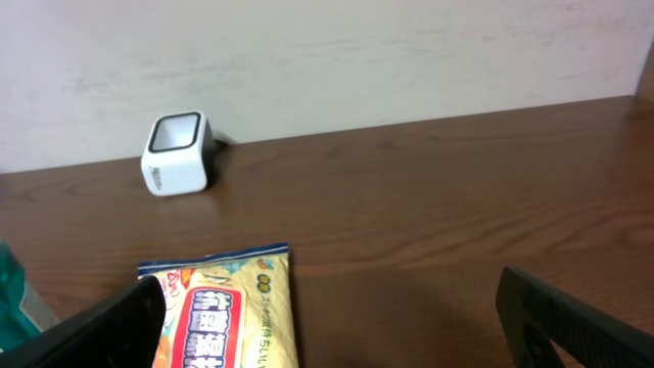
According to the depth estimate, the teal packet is 8 in from the camera.
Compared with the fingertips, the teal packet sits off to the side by 8 in to the left.
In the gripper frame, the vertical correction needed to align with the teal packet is 4 in down.
